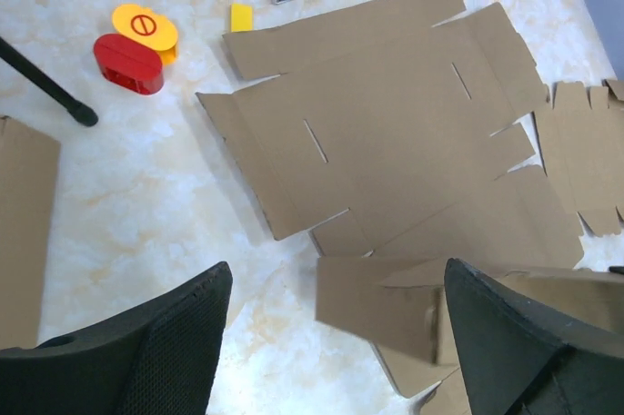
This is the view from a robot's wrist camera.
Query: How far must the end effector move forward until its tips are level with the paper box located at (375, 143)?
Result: About 12.5 in
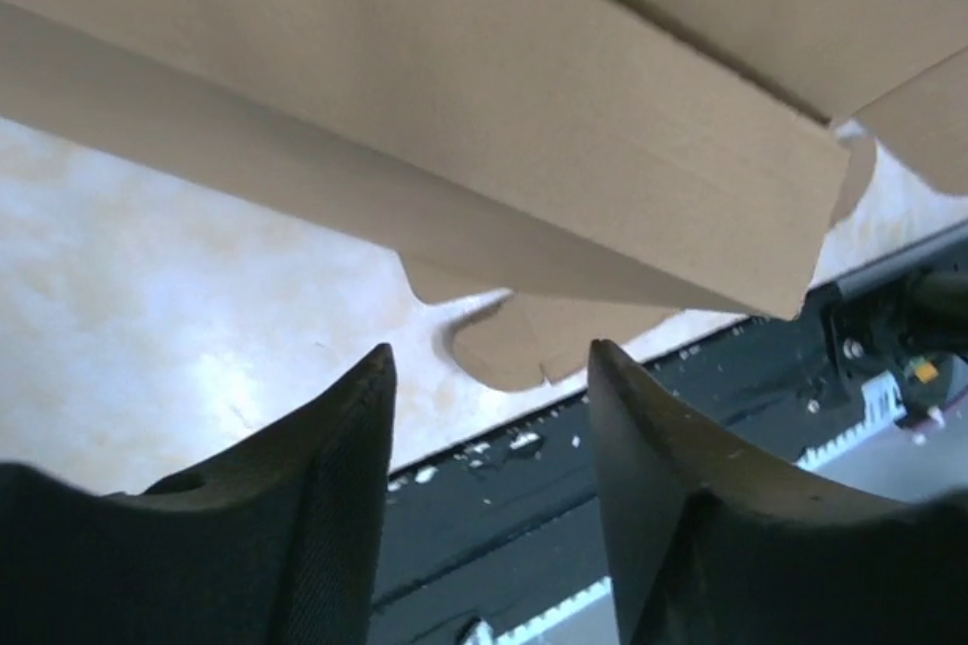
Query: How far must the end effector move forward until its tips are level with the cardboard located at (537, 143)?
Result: About 1.9 in
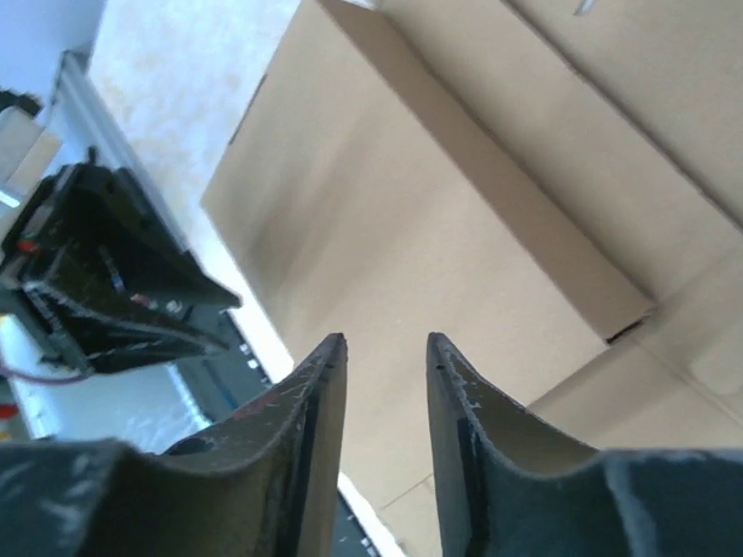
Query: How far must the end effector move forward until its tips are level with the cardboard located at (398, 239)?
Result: About 4.6 in
